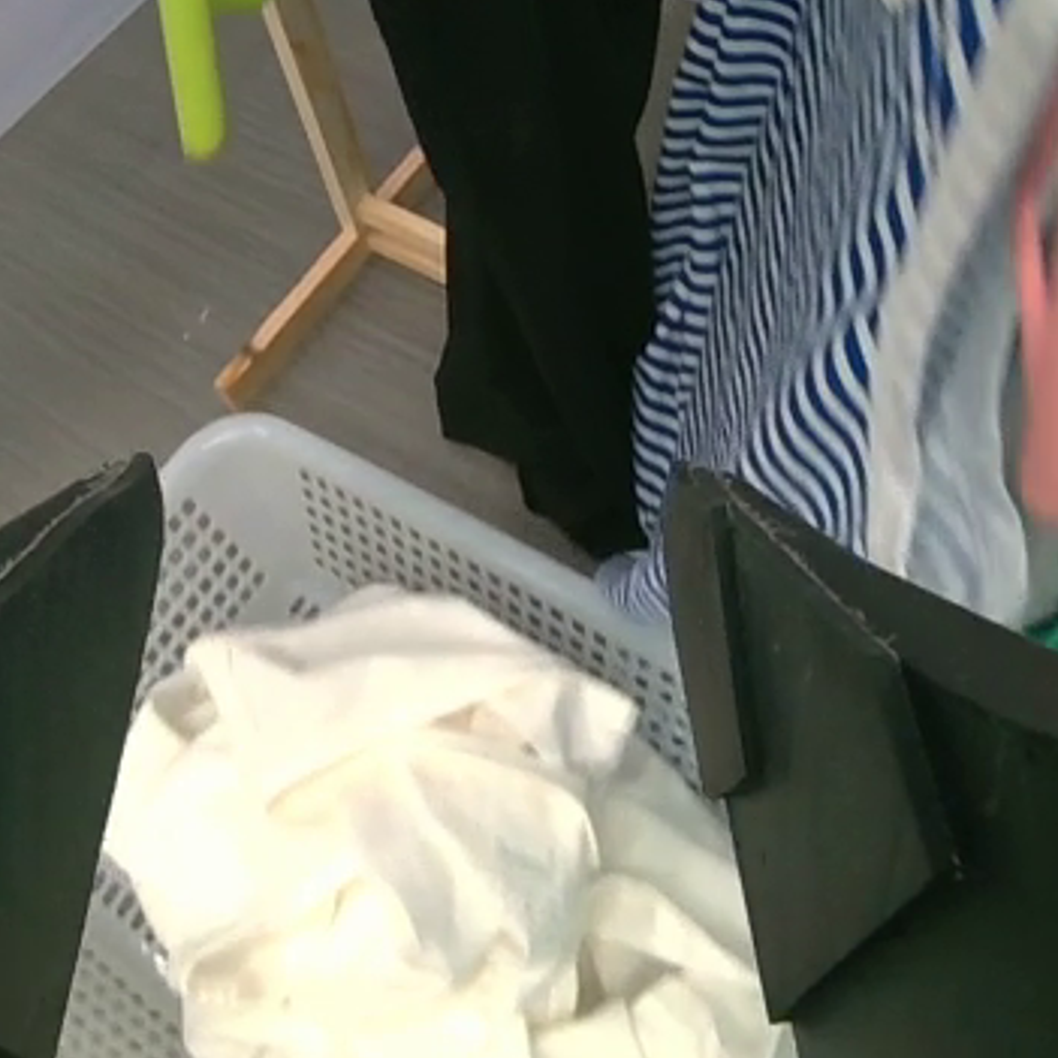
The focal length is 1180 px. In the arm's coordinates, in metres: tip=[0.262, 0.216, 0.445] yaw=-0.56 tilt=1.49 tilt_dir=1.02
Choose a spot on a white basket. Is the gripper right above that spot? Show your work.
White basket: pixel (287, 522)
Spot straight below the gripper: (594, 952)
Gap right in the image ~ -0.137 m
Gap up in the image ~ 0.198 m
Image right, in the arm's axes = (cos(yaw), sin(yaw)) = (cos(-0.56), sin(-0.56)) = (0.847, -0.531)
Image up, in the arm's axes = (-sin(yaw), cos(yaw)) = (0.531, 0.847)
Move = gap right * image right + gap up * image up = -0.137 * (0.847, -0.531) + 0.198 * (0.531, 0.847) = (-0.011, 0.240) m
Target = tip + move = (0.262, 0.216) + (-0.011, 0.240) = (0.251, 0.456) m
Length of the move = sqrt((-0.011)**2 + 0.240**2) = 0.240 m
Lined up (within 0.02 m)? 0.240 >= 0.02, so no
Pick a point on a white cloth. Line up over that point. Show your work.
White cloth: pixel (408, 854)
Spot straight below the gripper: (594, 952)
Gap right in the image ~ -0.059 m
Gap up in the image ~ 0.024 m
Image right, in the arm's axes = (cos(yaw), sin(yaw)) = (cos(-0.56), sin(-0.56)) = (0.847, -0.531)
Image up, in the arm's axes = (-sin(yaw), cos(yaw)) = (0.531, 0.847)
Move = gap right * image right + gap up * image up = -0.059 * (0.847, -0.531) + 0.024 * (0.531, 0.847) = (-0.037, 0.052) m
Target = tip + move = (0.262, 0.216) + (-0.037, 0.052) = (0.225, 0.268) m
Length of the move = sqrt((-0.037)**2 + 0.052**2) = 0.064 m
Lined up before the move (within 0.02 m)? 0.064 >= 0.02, so no
